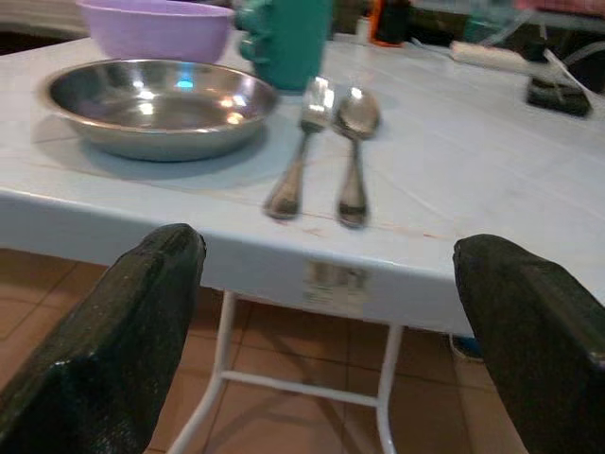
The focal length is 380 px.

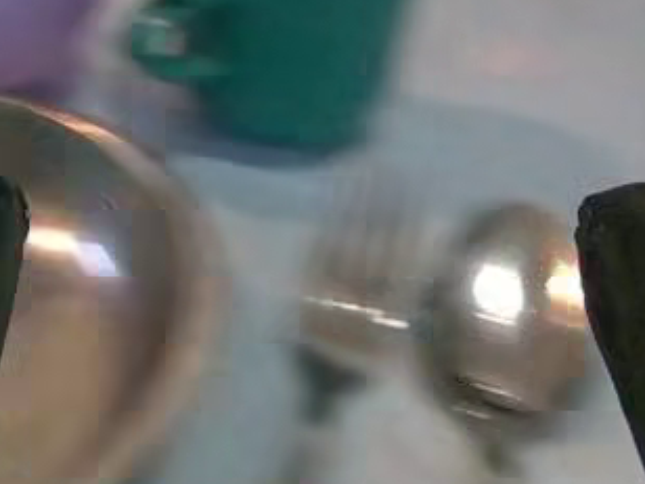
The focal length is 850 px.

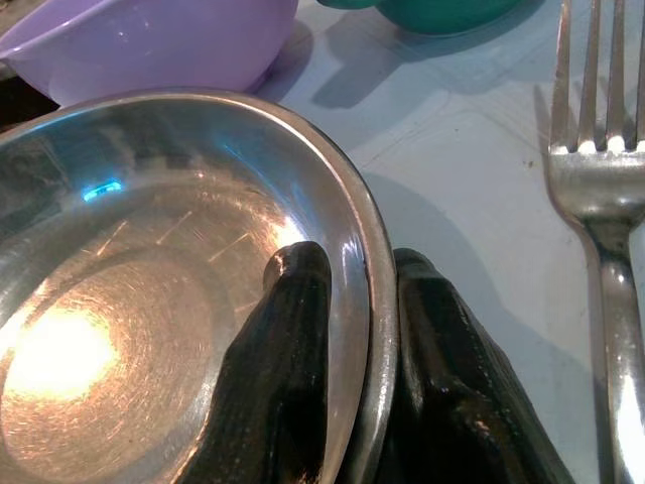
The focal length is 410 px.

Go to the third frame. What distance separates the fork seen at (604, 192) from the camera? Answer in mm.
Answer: Looks like 103 millimetres.
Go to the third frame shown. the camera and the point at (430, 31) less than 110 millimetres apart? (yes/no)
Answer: no
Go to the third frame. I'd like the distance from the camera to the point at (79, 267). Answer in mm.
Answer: It's about 152 millimetres away.
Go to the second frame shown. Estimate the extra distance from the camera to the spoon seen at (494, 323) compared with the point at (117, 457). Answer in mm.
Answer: About 68 millimetres.
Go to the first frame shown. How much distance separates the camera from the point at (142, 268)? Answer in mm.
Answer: Depth: 71 millimetres.
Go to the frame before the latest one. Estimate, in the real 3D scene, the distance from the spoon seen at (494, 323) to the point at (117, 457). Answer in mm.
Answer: My estimate is 100 millimetres.
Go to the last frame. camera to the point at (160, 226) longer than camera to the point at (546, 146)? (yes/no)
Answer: yes
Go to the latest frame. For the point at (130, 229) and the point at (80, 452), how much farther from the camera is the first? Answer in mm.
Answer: 47 millimetres behind.
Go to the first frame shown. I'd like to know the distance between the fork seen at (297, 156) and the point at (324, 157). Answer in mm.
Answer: I get 21 millimetres.
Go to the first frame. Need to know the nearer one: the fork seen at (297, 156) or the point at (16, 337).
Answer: The nearer one is the fork seen at (297, 156).
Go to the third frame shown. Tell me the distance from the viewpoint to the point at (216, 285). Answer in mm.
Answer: Somewhere near 131 millimetres.
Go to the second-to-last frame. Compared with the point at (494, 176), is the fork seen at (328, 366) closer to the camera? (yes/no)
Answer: yes
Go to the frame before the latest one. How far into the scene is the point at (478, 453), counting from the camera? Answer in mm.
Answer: About 189 millimetres from the camera.
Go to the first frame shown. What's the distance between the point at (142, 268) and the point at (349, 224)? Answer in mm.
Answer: Around 153 millimetres, point to point.
